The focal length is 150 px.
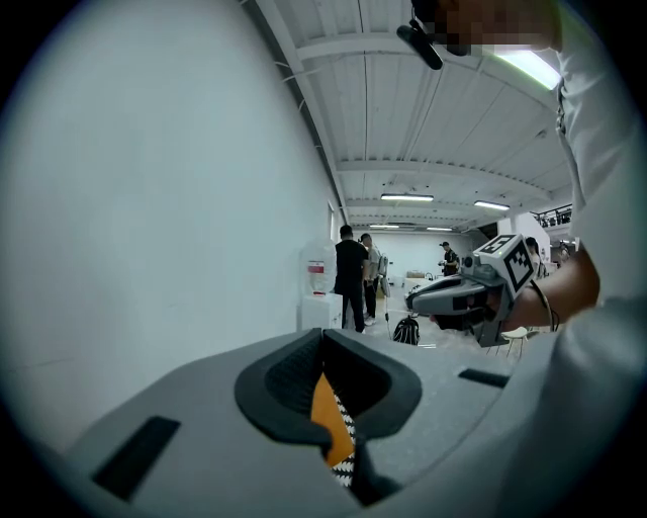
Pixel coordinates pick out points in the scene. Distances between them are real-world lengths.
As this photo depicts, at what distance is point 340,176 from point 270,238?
9.590 ft

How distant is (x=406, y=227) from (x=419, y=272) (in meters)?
1.447

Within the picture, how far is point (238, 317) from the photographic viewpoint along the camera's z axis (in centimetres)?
67.5

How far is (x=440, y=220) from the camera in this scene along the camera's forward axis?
4.030 meters

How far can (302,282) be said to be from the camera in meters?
1.510

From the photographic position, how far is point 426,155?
2141 mm

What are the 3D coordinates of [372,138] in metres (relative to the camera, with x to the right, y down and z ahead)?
(0.820, -1.863, 1.986)

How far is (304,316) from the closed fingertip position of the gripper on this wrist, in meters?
1.395

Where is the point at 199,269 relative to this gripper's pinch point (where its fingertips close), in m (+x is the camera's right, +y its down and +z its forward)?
(-0.469, 0.000, 0.380)

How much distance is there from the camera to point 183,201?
0.411 metres

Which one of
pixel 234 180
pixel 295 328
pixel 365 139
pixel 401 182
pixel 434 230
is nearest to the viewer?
pixel 234 180

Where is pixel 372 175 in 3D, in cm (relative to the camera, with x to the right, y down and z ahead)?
(116.1, -179.9, 308.3)

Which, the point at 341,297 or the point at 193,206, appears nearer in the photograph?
the point at 193,206

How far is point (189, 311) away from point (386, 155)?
326.1 centimetres

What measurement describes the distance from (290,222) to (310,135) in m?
1.577

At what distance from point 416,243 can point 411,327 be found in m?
3.280

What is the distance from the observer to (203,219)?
1.659ft

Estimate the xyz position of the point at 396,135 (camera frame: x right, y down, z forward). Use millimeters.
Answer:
(1170, -1859, 1833)

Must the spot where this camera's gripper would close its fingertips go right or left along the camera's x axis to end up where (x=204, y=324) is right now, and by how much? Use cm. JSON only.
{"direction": "left", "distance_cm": 46.5}

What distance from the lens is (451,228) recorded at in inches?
156.77

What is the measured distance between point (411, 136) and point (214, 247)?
2874mm

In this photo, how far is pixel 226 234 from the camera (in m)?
0.631

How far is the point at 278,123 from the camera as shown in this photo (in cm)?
99.9

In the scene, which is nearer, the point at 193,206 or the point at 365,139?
the point at 193,206

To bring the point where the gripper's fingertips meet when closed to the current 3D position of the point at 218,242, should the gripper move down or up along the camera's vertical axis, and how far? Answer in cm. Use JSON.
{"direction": "up", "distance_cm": 11.1}

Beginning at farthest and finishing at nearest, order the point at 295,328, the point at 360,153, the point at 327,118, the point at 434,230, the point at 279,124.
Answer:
the point at 434,230, the point at 360,153, the point at 327,118, the point at 295,328, the point at 279,124
